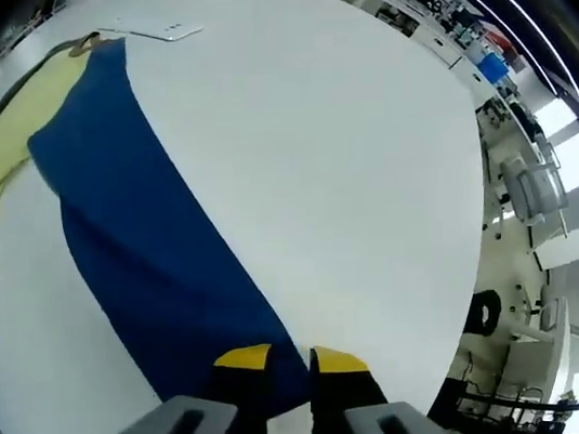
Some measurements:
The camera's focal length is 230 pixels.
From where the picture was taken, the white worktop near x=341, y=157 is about 17.6 cm away.
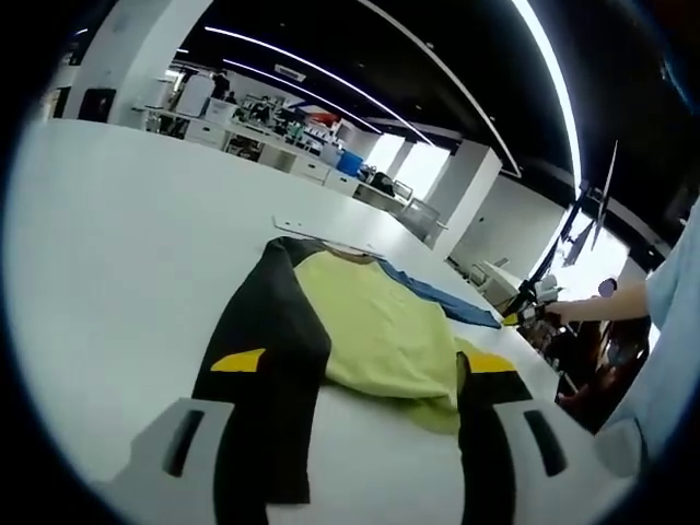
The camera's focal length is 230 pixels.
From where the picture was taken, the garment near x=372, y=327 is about 30.4 cm away.
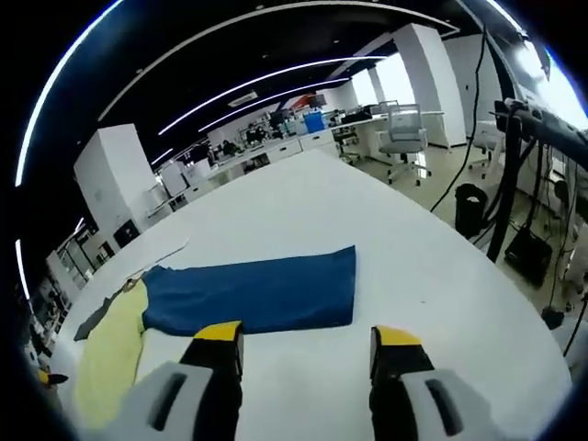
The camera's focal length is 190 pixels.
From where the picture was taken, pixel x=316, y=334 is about 15.2 cm away.
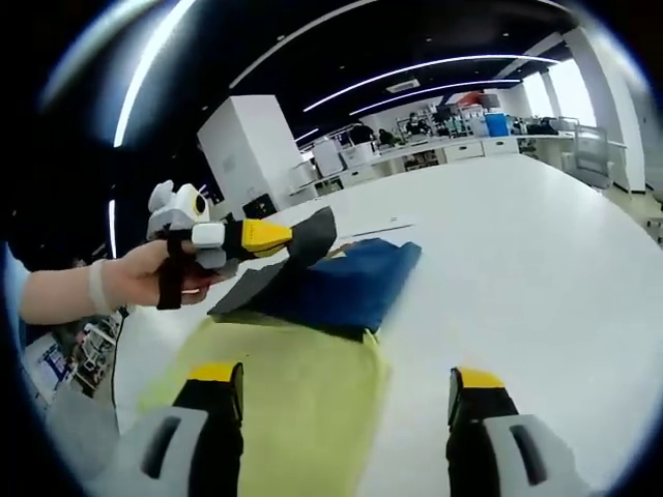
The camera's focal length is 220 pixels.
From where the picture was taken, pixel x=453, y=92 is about 379.4 cm away.
